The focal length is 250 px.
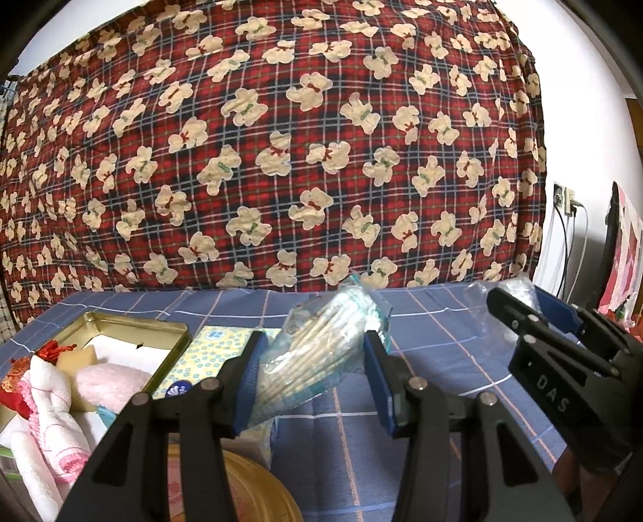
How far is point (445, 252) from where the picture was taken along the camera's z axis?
1.524 feet

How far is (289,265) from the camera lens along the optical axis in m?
0.45

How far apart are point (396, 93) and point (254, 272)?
16.95 inches

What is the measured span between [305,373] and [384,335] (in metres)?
0.05

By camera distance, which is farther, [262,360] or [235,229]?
[235,229]

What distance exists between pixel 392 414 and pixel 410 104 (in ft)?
1.60

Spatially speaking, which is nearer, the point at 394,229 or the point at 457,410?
the point at 457,410

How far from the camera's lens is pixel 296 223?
41.2 centimetres

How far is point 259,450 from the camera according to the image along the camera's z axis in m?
0.12

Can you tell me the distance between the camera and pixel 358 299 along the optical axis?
0.13 m

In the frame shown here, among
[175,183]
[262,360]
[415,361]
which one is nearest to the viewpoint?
[262,360]

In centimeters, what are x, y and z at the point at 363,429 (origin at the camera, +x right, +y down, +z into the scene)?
(4.1, 13.1, 17.6)

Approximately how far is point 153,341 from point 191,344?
96 millimetres

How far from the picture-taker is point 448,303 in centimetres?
39.8

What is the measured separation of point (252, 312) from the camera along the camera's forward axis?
1.224 feet

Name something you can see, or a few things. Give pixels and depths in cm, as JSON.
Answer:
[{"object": "cotton-swab bag", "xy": [318, 349], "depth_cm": 10.9}, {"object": "open tin", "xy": [133, 341], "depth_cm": 25.1}]

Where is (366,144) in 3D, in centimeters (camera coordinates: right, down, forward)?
(8.9, -22.4, 37.4)

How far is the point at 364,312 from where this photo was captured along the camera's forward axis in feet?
0.41
